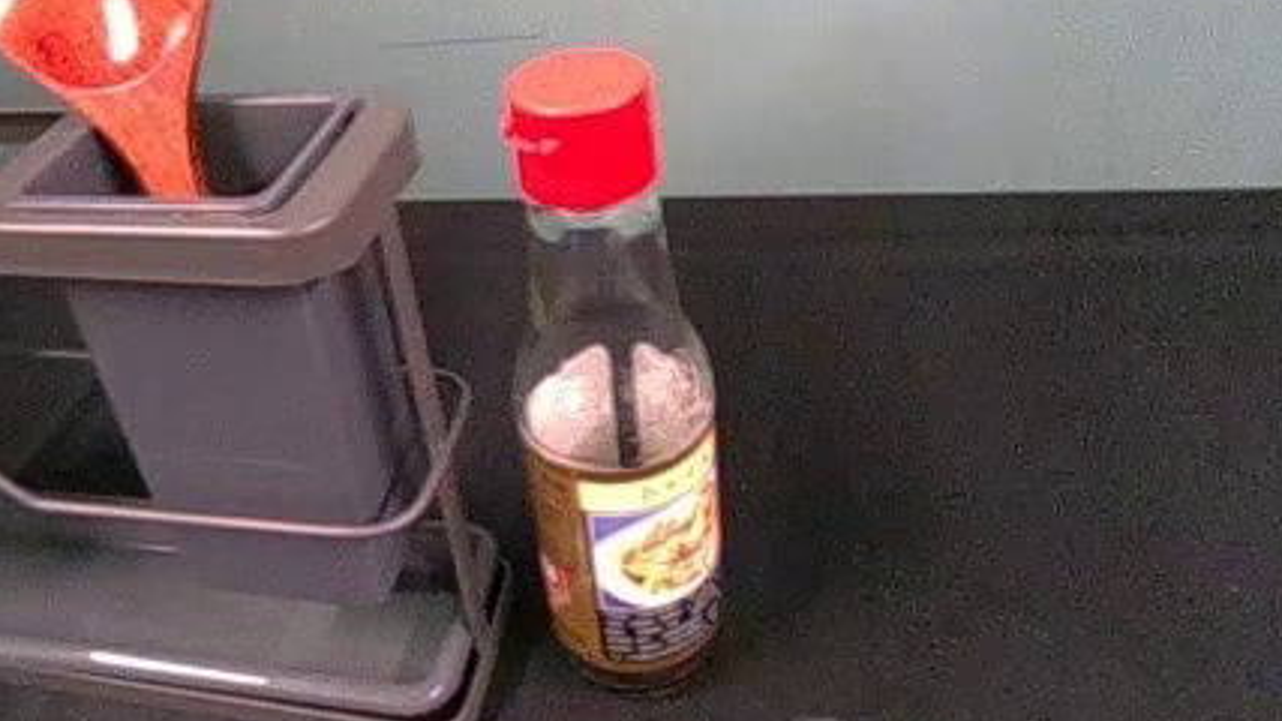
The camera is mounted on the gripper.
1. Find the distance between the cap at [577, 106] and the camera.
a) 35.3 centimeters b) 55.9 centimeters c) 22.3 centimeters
c)
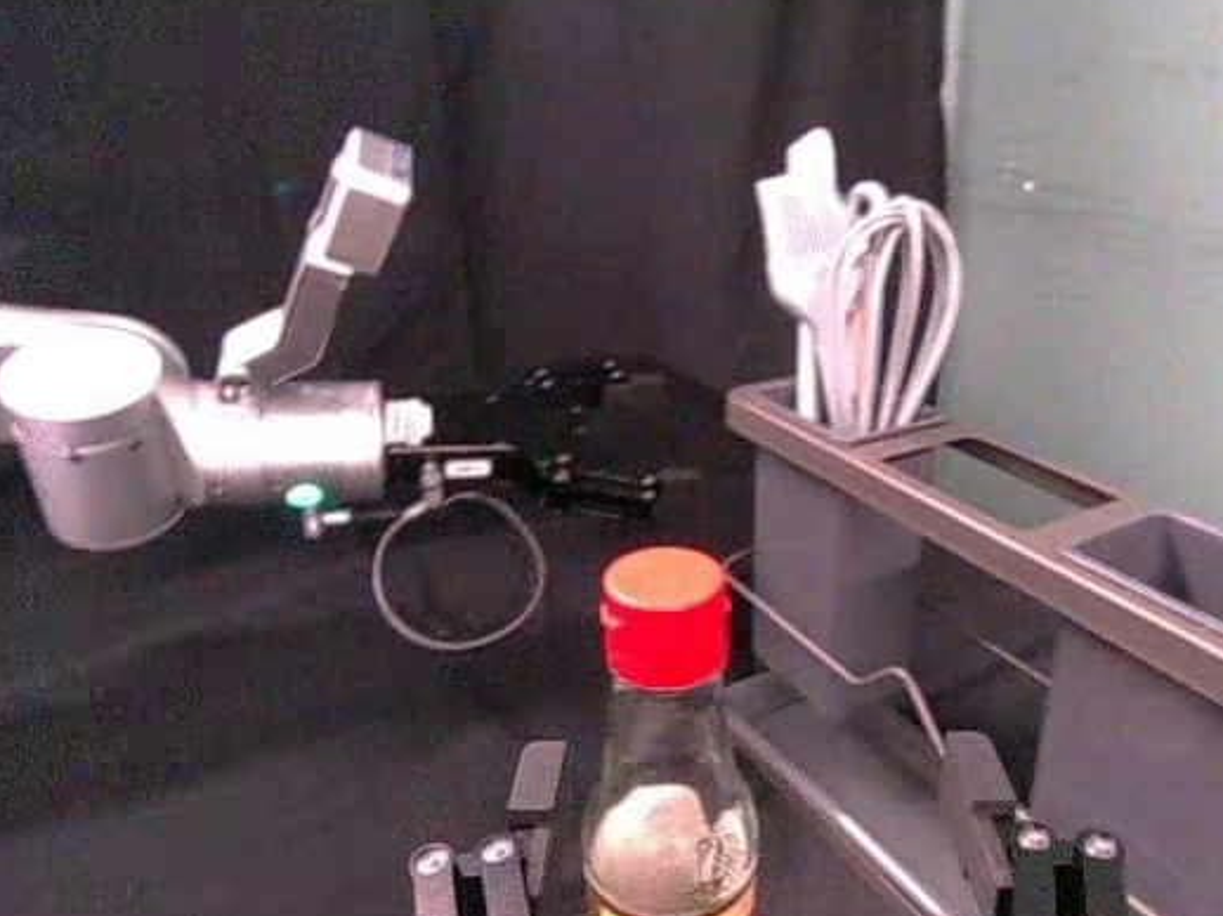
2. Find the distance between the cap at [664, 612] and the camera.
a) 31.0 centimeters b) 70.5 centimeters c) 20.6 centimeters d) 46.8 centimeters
c)
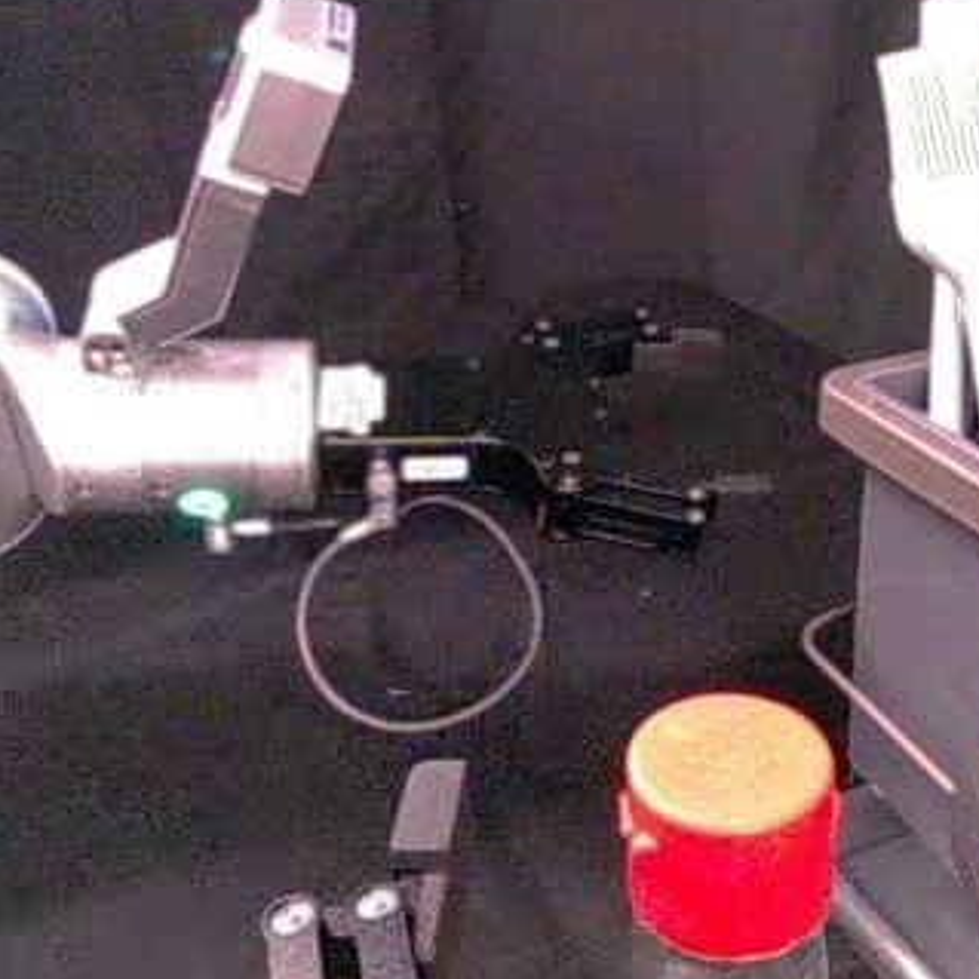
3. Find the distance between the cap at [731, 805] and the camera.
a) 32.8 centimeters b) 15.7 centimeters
b)
